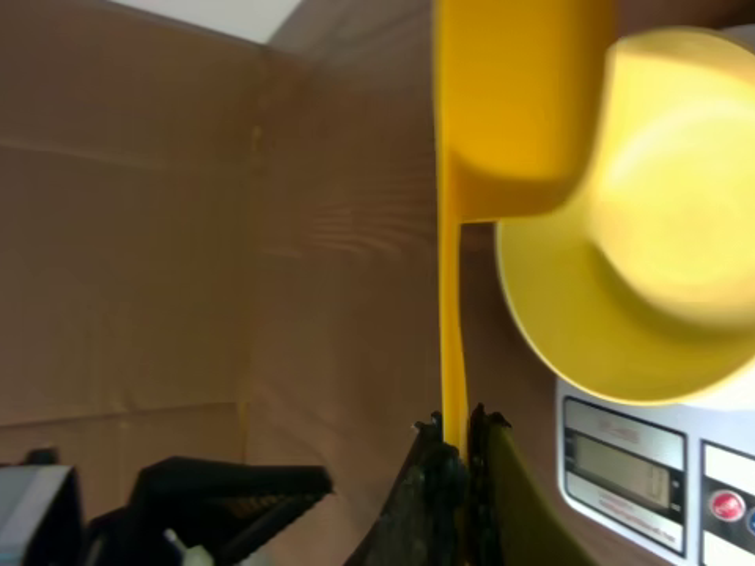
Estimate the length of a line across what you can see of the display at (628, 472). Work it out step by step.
True size ~ 4.9 cm
Endpoints: (576, 448), (669, 491)
Apparent size = sqrt((669 - 576)**2 + (491 - 448)**2) = 102 px
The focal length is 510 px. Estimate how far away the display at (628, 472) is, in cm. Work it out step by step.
Distance from the camera = focal length * true size / apparent size = 510 * 4.9 / 102 = 24.5 cm
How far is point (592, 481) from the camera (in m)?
0.253
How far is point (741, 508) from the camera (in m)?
0.193
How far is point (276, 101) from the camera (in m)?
0.778
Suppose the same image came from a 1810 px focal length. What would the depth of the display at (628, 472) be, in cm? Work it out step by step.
Distance from the camera = focal length * true size / apparent size = 1810 * 4.9 / 102 = 87.0 cm
